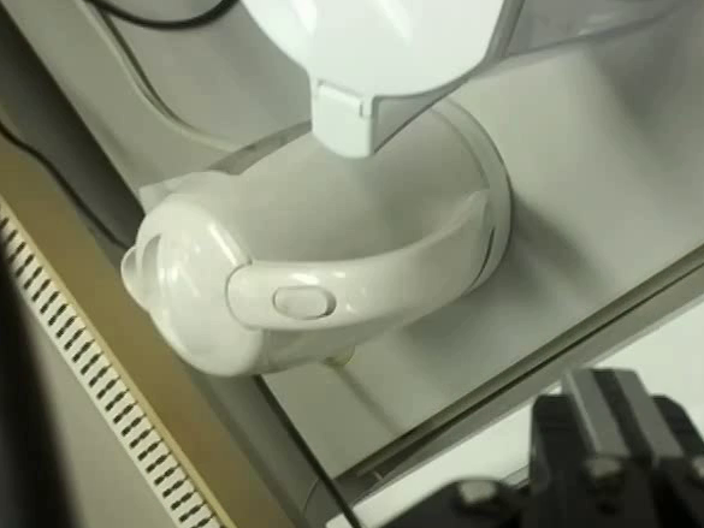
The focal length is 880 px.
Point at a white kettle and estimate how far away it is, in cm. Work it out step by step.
Position in the image: (345, 251)
Edge pixels: (286, 144), (356, 347)
Span in pixels = √((356 − 286)² + (347 − 144)²) = 215 px
True span ≈ 12.9 cm
Depth = focal length × true span / span in pixels = 880 × 12.9 / 215 = 52.8 cm
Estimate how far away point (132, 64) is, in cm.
79.7
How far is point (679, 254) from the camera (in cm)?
61.6
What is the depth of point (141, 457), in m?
0.778
